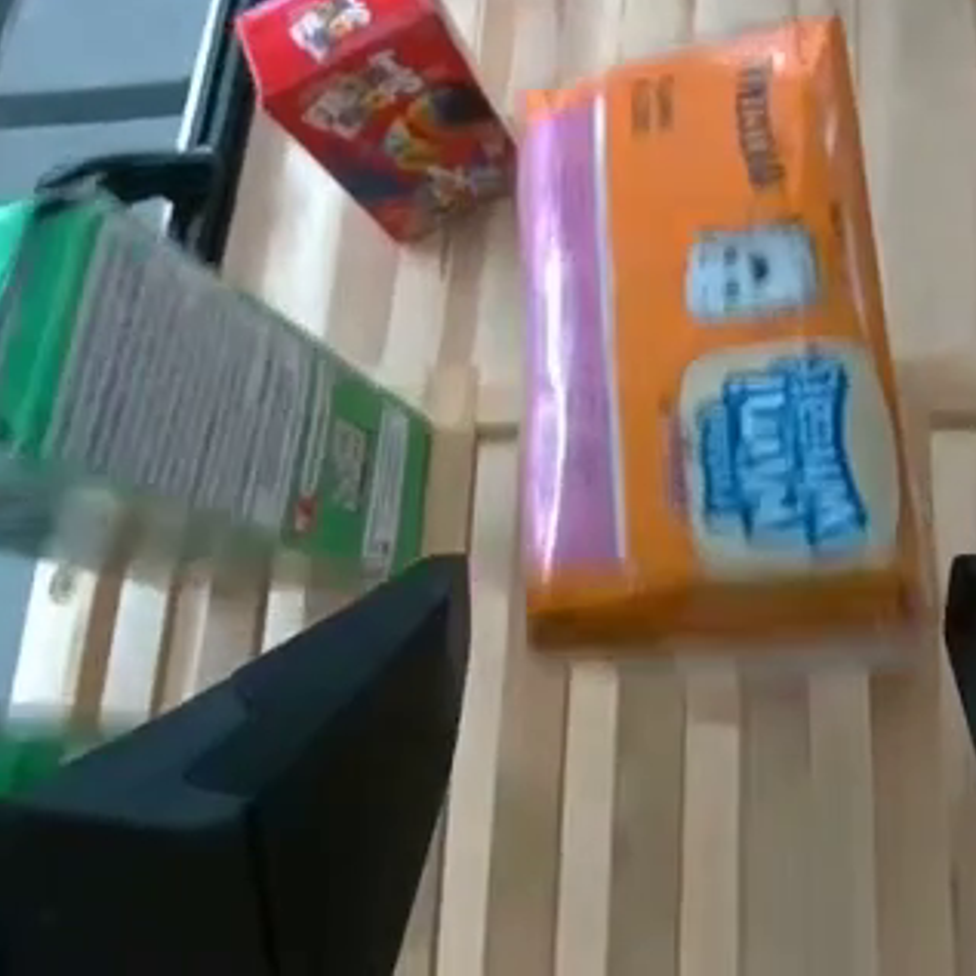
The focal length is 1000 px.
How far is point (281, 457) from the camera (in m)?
0.183
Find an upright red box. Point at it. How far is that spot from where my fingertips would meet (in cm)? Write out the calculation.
Where the fingertips would meet: at (723, 604), depth ≈ 11.0 cm
Upright red box: at (374, 81), depth ≈ 37.2 cm
Forward = object depth − fingertip depth = 37.2 − 11.0 = 26.2 cm
Right of the fingertips ≈ -10.6 cm
Down from the fingertips ≈ -15.0 cm
Total distance = √(forward² + right² + down²) = √(26.2² + (-10.6)² + (-15.0)²) = 32.0 cm
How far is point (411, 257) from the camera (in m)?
0.466
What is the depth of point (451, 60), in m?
0.379
